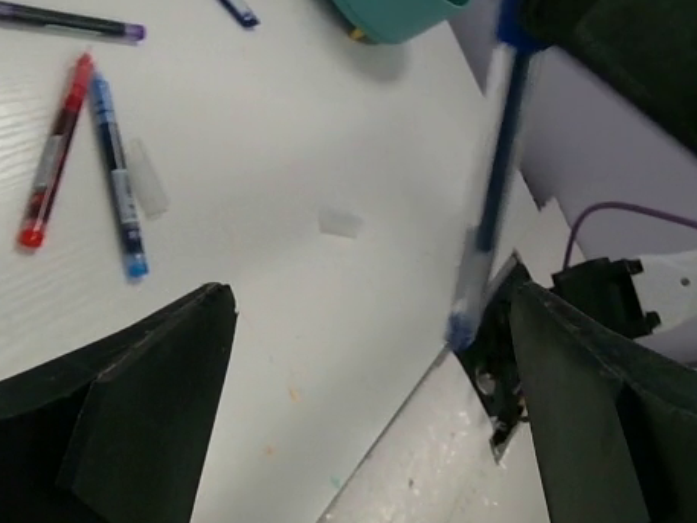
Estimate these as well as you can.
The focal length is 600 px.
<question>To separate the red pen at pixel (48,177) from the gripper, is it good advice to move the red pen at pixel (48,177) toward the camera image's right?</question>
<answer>no</answer>
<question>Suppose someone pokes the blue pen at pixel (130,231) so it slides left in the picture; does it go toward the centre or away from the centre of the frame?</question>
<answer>away from the centre</answer>
